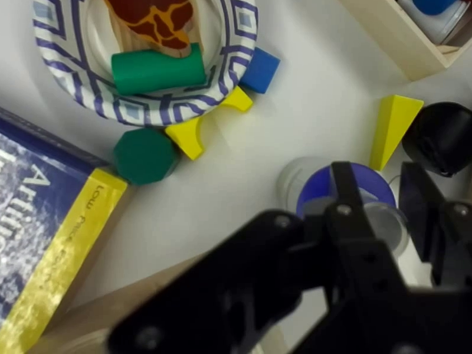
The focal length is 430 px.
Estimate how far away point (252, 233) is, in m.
0.114
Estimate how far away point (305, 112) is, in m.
0.355
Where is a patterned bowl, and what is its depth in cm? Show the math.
Pixel: (76, 42)
Edges: (34, 27), (256, 27)
Apparent size = 256 - 34 = 222 px
Physical size ~ 14.7 cm
Depth = focal length * physical size / apparent size = 430 * 14.7 / 222 = 28.5 cm
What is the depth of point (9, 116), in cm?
30.1
